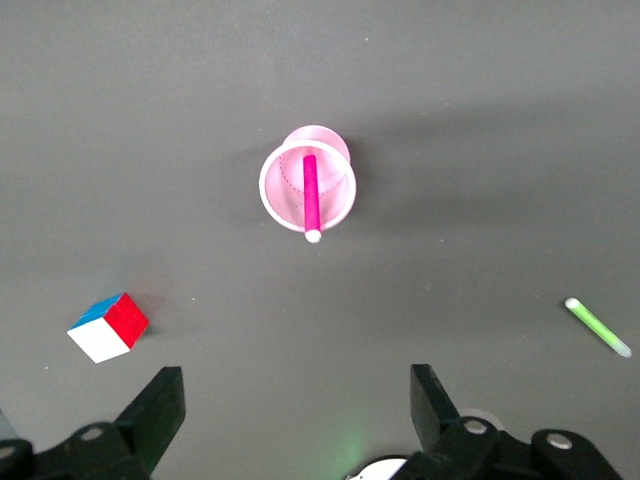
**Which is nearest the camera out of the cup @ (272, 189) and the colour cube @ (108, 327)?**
cup

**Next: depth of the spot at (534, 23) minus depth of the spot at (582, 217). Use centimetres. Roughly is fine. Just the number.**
-9

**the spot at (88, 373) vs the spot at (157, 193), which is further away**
spot at (88, 373)

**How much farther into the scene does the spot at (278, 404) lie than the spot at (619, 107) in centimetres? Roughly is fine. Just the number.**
22

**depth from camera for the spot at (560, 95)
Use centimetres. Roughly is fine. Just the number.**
41

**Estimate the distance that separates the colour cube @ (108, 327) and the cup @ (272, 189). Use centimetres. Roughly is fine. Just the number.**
30

